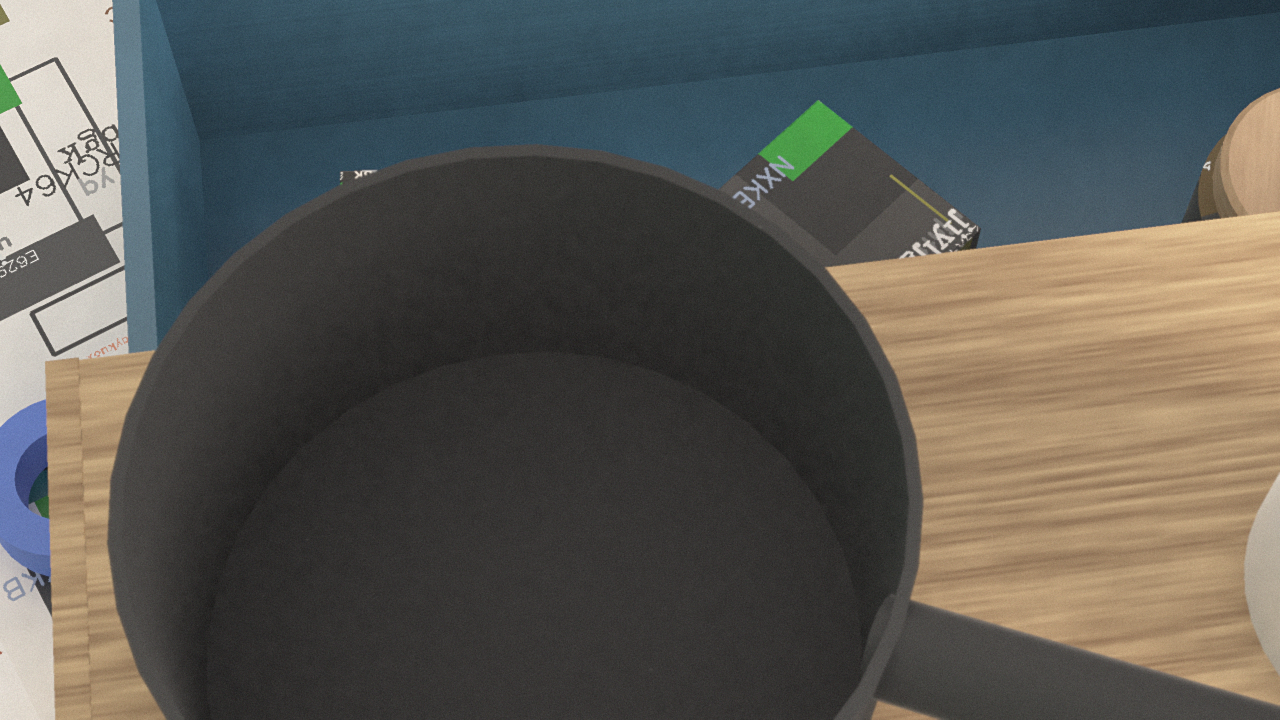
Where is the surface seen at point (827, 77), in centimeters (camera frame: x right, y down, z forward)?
(6.6, -10.0, 84.5)

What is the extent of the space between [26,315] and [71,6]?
0.420ft

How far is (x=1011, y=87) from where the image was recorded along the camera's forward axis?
84.2 cm

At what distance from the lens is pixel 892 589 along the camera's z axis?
513 mm

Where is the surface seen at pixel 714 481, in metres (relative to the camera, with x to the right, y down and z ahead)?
(0.019, 0.030, 0.599)

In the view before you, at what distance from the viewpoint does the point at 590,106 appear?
0.839 metres

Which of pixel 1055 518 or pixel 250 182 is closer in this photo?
pixel 1055 518

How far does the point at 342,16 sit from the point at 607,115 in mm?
106

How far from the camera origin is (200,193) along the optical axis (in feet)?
2.679

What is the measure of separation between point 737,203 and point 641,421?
0.094m

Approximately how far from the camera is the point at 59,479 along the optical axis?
0.604 metres

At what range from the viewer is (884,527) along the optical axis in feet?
1.752

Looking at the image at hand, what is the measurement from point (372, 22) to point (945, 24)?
200 mm

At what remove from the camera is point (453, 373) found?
613 mm

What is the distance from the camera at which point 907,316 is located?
0.625 meters

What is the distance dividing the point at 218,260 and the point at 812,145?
0.213 meters

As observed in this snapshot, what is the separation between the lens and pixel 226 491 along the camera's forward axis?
575mm

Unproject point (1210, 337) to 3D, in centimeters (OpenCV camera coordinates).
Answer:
(14.8, -0.6, 62.2)

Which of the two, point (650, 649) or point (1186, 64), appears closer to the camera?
point (650, 649)

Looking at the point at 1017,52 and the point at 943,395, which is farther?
the point at 1017,52
